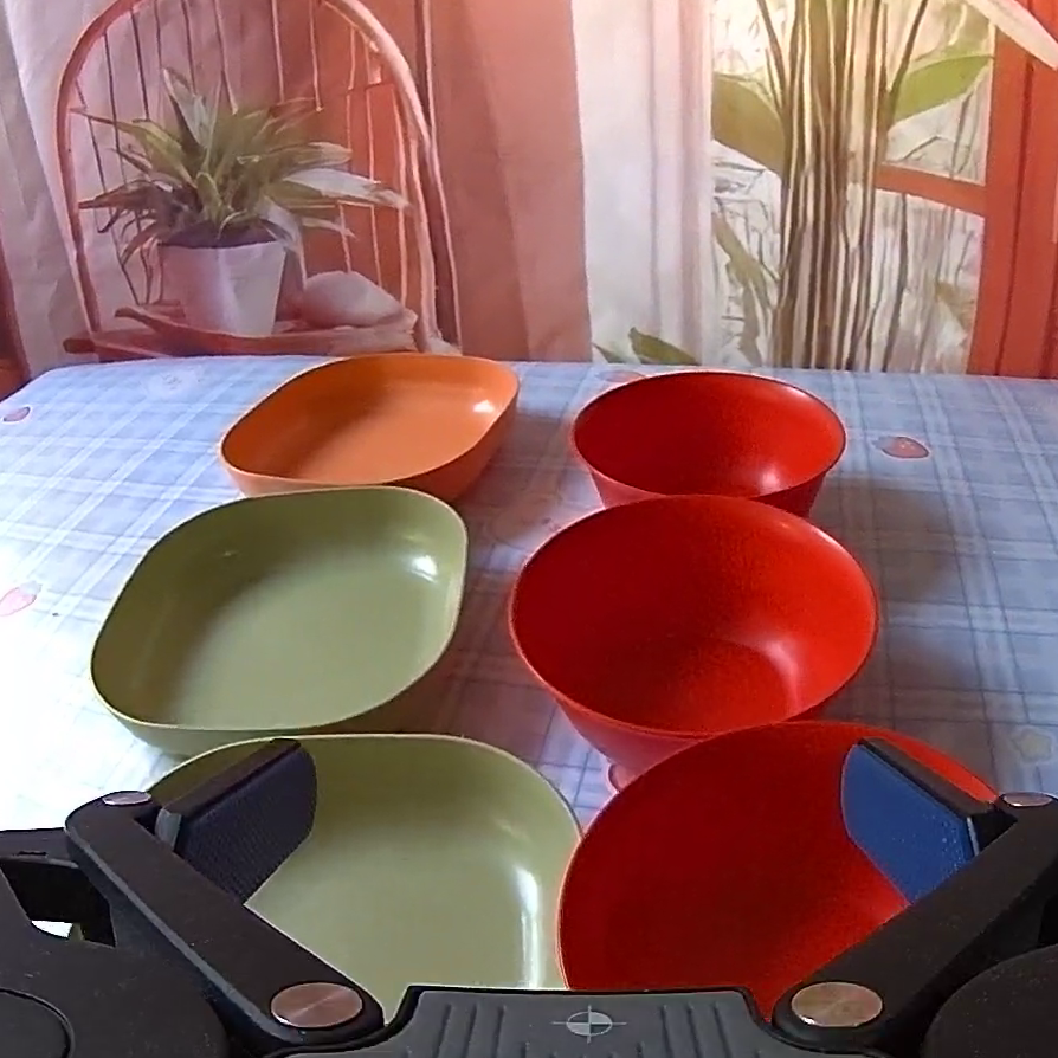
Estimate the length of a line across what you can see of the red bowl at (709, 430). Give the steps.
Real size ≈ 11.9 cm
Edges: (572, 433), (843, 447)
Apparent size = √((843 − 572)² + (447 − 433)²) = 271 px
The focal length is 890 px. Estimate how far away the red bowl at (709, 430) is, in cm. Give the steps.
Distance from the camera = focal length × real size ÷ apparent size = 890 × 11.9 ÷ 271 = 39.1 cm
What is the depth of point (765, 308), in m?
0.616
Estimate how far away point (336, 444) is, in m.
0.486
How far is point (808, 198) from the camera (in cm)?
55.9
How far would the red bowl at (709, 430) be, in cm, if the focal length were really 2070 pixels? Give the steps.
Distance from the camera = focal length × real size ÷ apparent size = 2070 × 11.9 ÷ 271 = 90.9 cm
